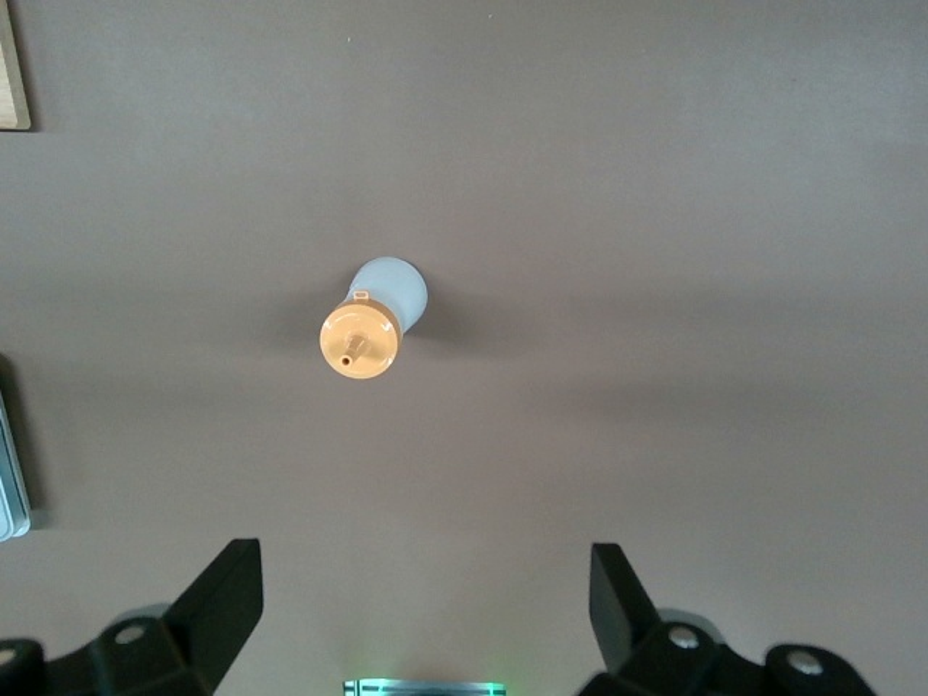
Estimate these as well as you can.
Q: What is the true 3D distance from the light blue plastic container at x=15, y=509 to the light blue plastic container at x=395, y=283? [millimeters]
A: 476
